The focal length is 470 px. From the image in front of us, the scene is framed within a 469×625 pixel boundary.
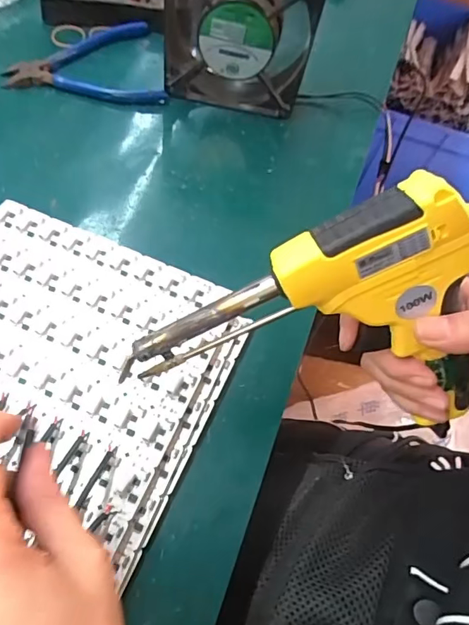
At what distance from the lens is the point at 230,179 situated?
16.77 inches

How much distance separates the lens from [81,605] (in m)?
0.131

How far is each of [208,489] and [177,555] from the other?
0.043 metres

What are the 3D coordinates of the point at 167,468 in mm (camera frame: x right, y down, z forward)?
(-44, 100, 274)

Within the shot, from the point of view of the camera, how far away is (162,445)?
275mm

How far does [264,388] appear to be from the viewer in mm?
326

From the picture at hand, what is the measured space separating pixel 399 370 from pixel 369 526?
4.57 inches

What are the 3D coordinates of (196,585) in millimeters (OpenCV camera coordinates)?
(-24, 162, 251)

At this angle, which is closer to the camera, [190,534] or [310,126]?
[190,534]

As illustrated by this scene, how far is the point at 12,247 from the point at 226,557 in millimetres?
260

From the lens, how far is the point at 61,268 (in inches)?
12.98

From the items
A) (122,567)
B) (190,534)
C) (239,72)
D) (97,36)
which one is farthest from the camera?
(97,36)

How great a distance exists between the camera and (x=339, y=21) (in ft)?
2.137

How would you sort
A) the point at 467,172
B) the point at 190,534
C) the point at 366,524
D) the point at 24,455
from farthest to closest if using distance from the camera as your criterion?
1. the point at 467,172
2. the point at 366,524
3. the point at 190,534
4. the point at 24,455

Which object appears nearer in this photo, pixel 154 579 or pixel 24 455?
pixel 24 455

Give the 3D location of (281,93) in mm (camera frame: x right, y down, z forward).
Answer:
(33, -183, 454)

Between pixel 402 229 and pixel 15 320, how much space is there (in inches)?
9.34

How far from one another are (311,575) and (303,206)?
0.940ft

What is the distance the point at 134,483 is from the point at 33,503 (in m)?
0.102

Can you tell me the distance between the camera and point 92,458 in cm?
26.2

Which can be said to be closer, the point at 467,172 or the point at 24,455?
the point at 24,455

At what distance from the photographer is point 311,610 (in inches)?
10.47

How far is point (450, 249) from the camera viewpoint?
235mm
